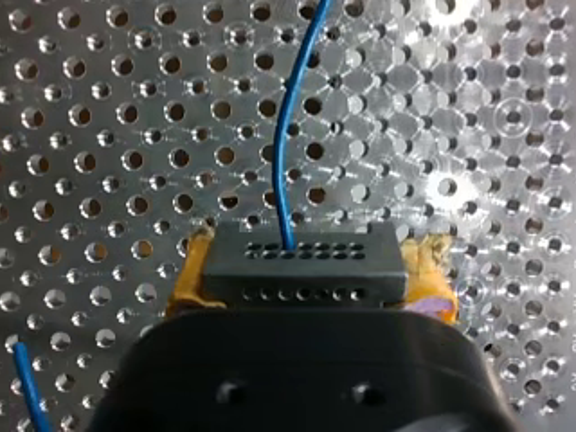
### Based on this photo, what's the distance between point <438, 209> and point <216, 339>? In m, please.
0.186 metres

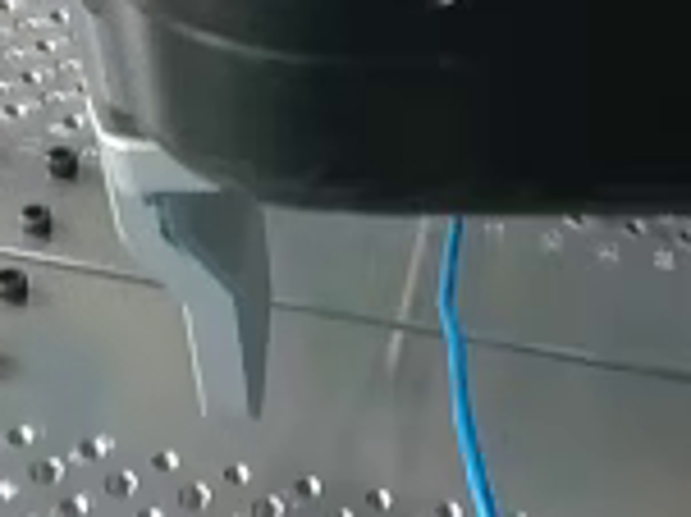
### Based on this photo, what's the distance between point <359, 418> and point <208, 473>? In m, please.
0.049 metres

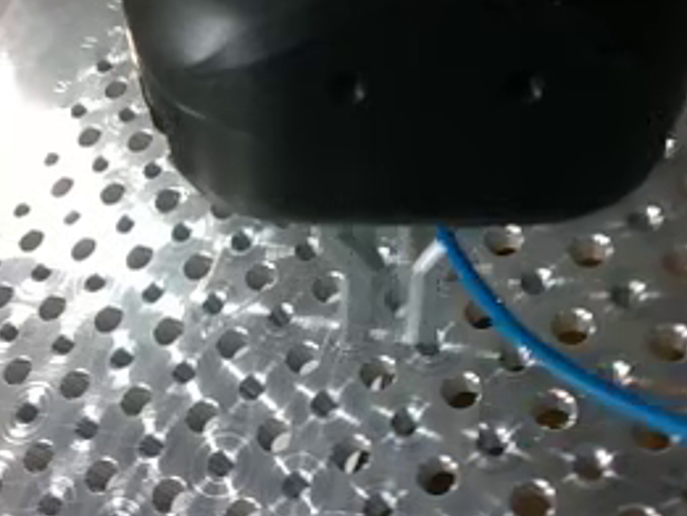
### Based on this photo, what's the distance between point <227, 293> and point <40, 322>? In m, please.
0.057 metres

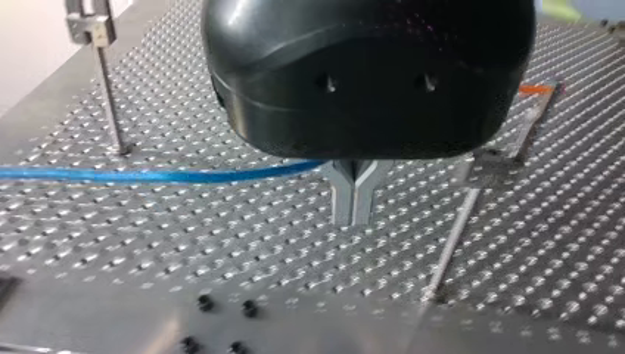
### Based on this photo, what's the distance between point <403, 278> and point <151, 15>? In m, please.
0.554 metres

